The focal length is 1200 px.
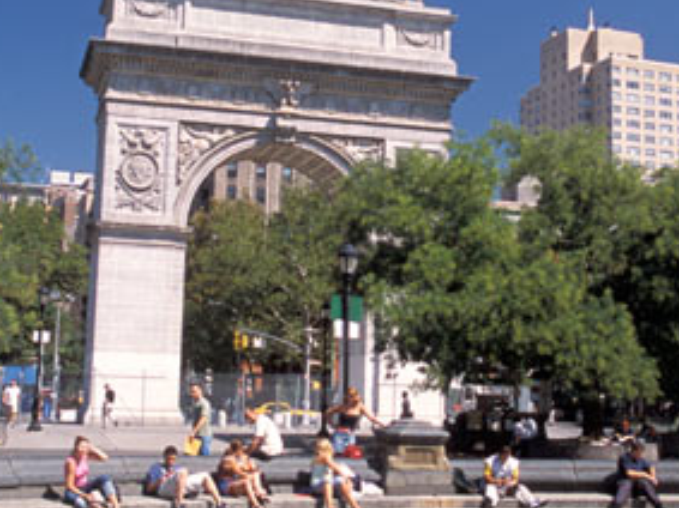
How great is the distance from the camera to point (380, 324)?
2523 cm

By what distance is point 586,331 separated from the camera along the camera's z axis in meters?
23.1

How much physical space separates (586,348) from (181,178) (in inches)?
628

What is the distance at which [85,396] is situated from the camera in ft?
112

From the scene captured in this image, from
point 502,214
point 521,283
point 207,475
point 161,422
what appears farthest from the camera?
point 161,422

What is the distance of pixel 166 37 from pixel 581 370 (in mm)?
17742

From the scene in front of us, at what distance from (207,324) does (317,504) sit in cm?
4600

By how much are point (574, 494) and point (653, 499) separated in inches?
57.7

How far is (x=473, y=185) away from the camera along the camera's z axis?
2651 centimetres

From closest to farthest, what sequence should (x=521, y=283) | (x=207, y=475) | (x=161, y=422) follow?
(x=207, y=475), (x=521, y=283), (x=161, y=422)

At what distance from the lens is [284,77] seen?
35619 millimetres

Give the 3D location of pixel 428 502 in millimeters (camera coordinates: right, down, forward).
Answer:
(1079, 2990, 14625)

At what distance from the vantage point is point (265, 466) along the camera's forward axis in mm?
15452

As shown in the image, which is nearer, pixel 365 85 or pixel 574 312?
pixel 574 312

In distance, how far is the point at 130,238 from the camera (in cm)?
3451

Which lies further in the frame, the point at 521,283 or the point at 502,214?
the point at 502,214

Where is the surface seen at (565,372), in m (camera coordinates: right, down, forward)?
(4.34, 2.28, 23.08)

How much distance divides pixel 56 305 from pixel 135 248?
2881 centimetres

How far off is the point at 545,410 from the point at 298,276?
96.0 ft

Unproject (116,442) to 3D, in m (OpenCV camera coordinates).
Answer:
(-5.00, 4.22, 27.63)

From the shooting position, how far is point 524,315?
75.6ft

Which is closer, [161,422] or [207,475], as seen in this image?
[207,475]

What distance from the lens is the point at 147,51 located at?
34.7 metres
